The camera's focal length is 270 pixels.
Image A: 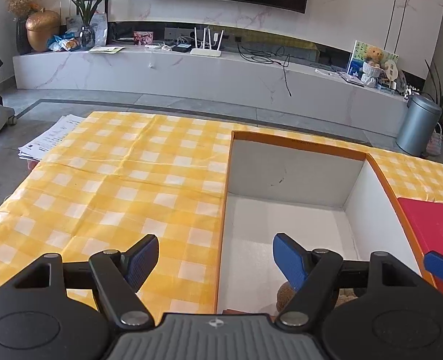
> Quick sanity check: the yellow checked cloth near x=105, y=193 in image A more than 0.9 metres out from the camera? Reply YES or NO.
NO
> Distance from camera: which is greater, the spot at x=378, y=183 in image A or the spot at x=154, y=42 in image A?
spot at x=154, y=42 in image A
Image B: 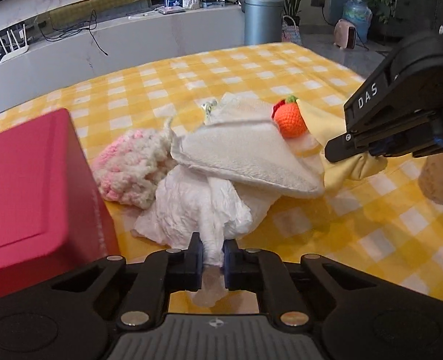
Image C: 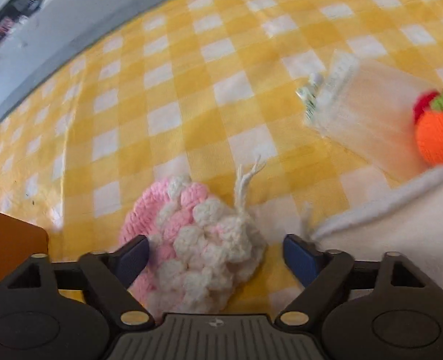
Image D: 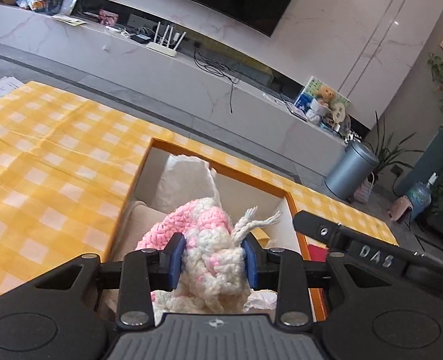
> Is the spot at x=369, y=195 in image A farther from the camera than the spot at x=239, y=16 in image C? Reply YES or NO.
YES
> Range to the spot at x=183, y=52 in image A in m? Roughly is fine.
1.6
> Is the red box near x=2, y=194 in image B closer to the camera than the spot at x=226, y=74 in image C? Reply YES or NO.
YES
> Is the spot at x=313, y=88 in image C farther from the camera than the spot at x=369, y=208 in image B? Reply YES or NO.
NO
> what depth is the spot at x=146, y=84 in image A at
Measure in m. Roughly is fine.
1.7
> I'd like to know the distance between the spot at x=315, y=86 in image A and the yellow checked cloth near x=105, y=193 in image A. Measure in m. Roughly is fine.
1.6
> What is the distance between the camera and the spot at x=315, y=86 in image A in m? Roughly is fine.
1.6
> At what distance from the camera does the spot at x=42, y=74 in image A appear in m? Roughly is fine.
1.7
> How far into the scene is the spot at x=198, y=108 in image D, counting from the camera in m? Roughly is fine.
1.7
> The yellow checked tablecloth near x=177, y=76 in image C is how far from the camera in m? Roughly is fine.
0.2
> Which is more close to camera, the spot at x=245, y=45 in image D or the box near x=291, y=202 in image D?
box near x=291, y=202 in image D
